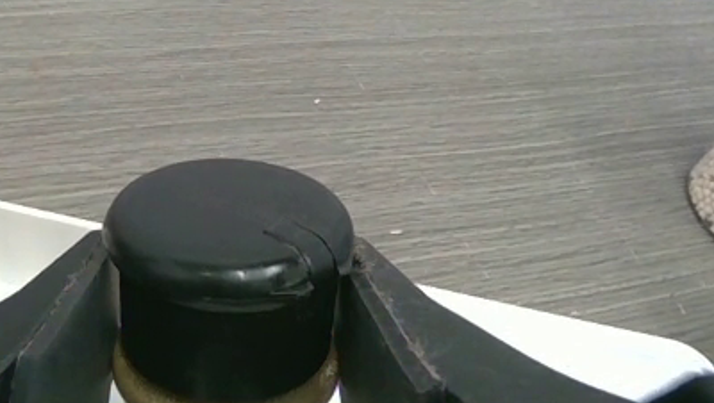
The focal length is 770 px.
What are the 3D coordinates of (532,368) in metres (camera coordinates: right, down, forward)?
(0.019, 0.018, 0.089)

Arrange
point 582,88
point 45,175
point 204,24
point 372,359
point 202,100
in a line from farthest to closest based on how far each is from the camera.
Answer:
point 582,88 > point 204,24 > point 202,100 > point 45,175 > point 372,359

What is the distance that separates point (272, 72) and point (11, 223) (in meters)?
0.141

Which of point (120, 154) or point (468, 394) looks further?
point (120, 154)

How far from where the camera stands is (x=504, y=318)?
21.3 cm

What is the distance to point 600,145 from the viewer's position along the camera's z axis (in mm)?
336

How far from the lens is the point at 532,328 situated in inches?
8.46

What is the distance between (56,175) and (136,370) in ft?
0.466

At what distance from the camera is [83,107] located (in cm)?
26.6

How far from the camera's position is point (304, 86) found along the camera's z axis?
0.307 meters

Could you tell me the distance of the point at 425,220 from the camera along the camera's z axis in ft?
0.925

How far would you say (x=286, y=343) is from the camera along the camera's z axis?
11.9 centimetres

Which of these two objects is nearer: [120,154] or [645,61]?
[120,154]

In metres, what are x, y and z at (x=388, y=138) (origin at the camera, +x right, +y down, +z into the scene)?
(0.011, -0.025, 0.302)

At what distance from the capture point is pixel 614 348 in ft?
0.720

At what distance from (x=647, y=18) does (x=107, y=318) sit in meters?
0.360

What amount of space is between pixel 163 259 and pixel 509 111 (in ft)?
0.796

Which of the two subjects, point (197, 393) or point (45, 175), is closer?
point (197, 393)

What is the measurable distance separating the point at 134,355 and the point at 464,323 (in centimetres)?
5.3

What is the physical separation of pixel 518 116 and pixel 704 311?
0.100 metres

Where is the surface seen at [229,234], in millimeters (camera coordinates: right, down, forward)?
(-20, 5, 121)

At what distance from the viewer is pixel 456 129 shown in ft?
1.040

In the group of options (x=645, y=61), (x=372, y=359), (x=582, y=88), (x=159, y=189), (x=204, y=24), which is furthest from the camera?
(x=645, y=61)
